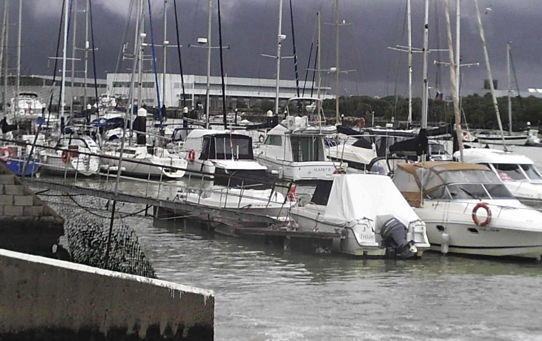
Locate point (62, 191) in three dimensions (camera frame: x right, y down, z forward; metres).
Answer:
(-5.87, 0.58, 26.41)

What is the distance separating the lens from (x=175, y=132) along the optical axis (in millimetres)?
56542

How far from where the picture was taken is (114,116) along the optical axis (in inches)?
2541

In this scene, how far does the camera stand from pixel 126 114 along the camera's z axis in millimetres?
60503

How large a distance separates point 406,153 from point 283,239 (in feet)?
67.6

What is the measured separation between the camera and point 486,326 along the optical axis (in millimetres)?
16358

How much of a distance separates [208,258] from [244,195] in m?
7.97

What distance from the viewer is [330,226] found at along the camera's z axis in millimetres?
24683

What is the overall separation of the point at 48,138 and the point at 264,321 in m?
32.9

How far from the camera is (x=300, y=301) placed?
58.7ft

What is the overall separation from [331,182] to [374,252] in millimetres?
2974

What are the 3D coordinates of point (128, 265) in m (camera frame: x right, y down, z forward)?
(-2.71, 1.82, 17.89)

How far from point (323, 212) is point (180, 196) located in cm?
681

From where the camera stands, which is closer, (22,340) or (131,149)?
(22,340)

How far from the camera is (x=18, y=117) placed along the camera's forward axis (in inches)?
2229

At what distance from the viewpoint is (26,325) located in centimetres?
939

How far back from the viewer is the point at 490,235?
24941 mm

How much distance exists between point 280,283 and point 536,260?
29.3ft

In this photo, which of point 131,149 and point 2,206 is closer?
point 2,206

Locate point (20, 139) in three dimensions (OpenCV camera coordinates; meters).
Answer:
(-11.89, -1.49, 44.64)

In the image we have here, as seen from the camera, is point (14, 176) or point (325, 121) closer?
point (14, 176)

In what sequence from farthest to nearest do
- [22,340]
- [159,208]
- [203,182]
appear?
[203,182] → [159,208] → [22,340]

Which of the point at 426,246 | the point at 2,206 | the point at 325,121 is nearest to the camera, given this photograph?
the point at 2,206
